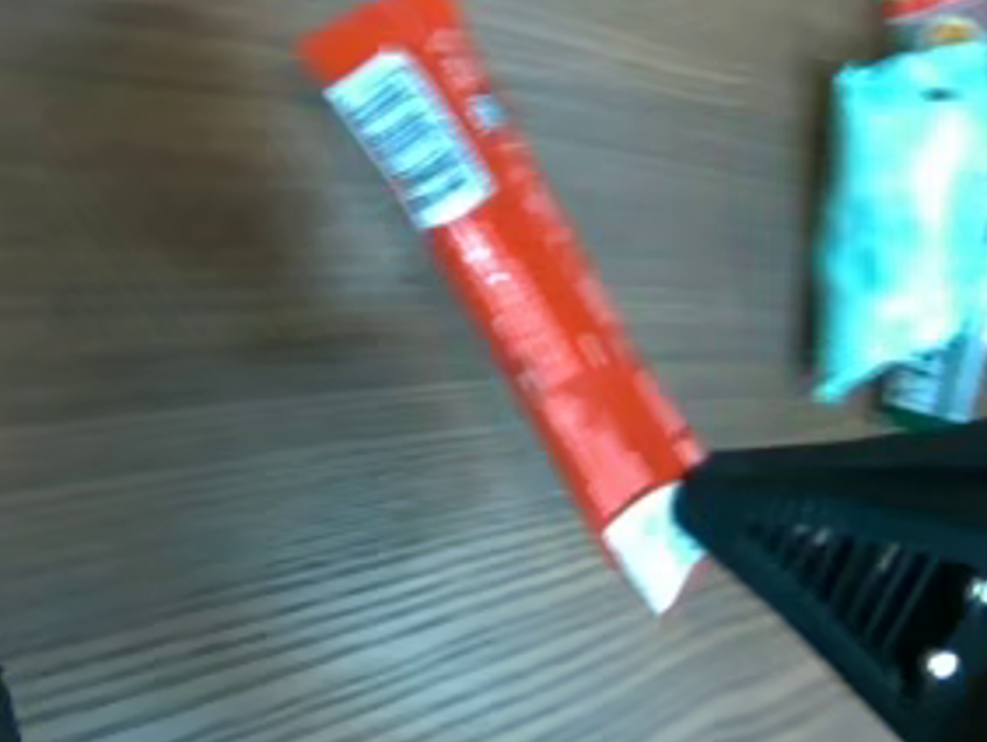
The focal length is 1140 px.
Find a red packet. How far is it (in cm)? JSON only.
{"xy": [393, 57], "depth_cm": 21.3}
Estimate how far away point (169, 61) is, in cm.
21.8
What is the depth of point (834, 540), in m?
0.251
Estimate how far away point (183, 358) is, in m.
0.233
